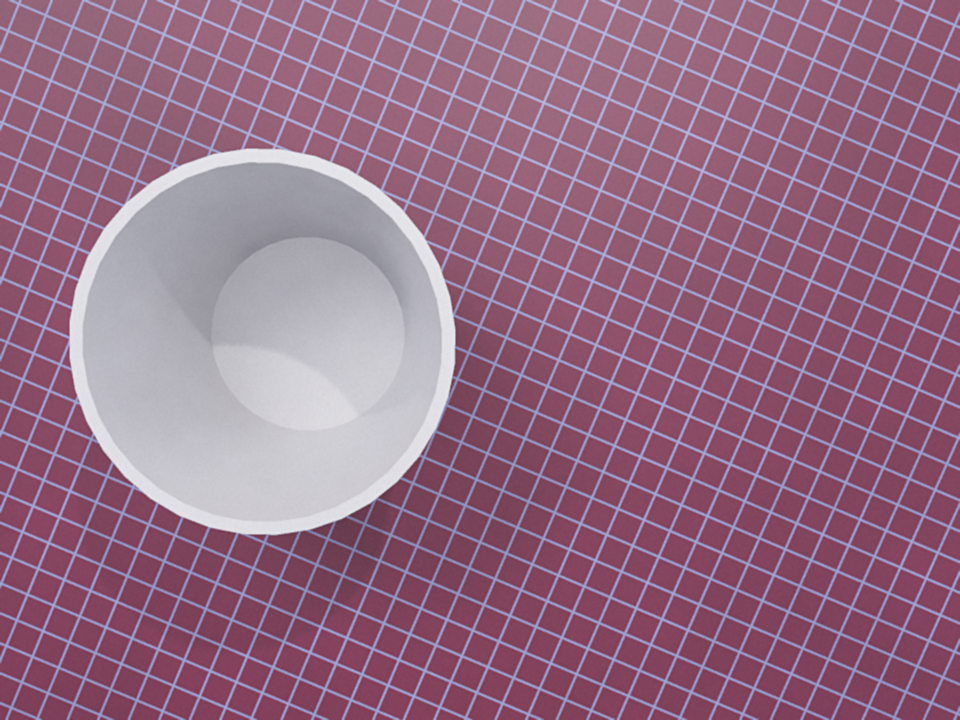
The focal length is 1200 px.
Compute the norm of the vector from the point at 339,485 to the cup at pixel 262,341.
0.074 metres.
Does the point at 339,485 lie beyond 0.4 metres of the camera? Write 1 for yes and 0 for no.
0
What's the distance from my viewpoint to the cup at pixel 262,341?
0.353 metres.
